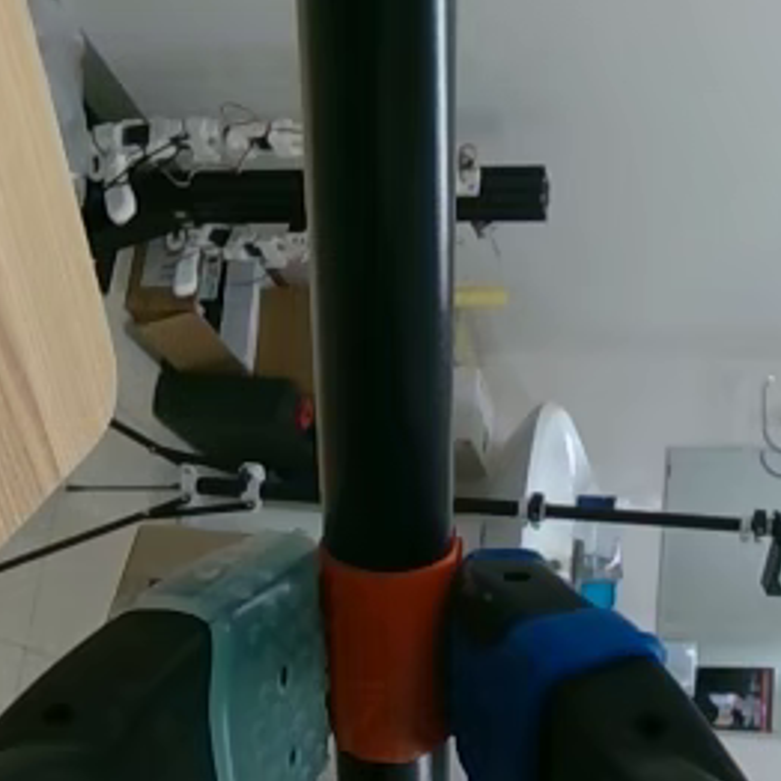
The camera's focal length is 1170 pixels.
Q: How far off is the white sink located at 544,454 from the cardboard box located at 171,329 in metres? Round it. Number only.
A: 0.75
